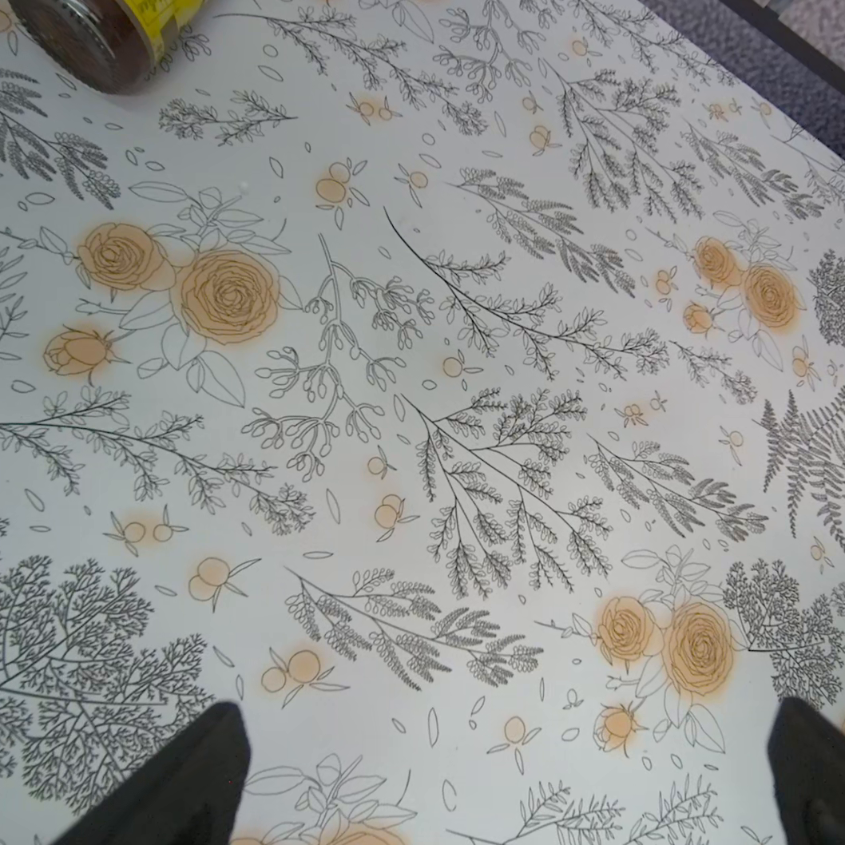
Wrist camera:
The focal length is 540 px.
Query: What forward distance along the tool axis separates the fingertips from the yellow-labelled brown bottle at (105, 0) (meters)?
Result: I'd say 0.170 meters.
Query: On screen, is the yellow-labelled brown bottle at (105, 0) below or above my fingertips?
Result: In the shot, the yellow-labelled brown bottle at (105, 0) is above the fingertips.
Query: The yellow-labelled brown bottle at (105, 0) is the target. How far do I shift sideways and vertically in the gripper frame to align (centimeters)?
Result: It's 14.0 centimeters to the left and 12.6 centimeters up.
